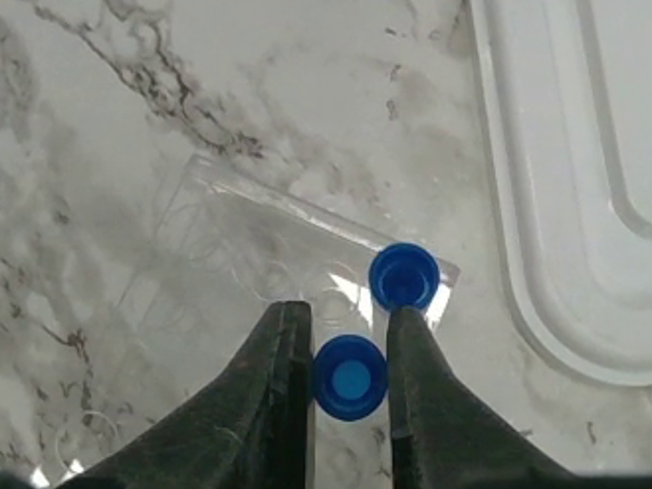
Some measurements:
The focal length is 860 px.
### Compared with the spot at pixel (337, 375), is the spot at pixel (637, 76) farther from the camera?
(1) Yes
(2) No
1

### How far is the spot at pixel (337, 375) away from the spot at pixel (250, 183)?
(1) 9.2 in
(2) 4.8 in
2

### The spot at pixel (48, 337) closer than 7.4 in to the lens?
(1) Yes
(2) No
2

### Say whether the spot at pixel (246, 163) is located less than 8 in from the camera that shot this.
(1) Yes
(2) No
2

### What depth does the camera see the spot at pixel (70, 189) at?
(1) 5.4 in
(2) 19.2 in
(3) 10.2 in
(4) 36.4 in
3

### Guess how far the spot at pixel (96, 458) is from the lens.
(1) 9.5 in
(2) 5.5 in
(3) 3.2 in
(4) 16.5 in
1

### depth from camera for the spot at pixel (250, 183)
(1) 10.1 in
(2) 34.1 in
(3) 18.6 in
1

